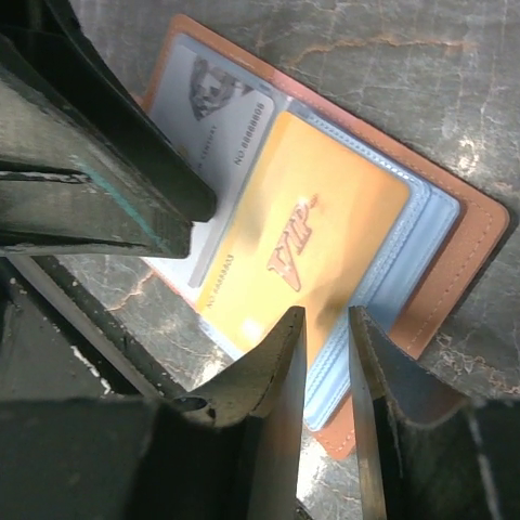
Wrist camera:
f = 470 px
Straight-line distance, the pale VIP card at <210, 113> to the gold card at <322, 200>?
6.8 cm
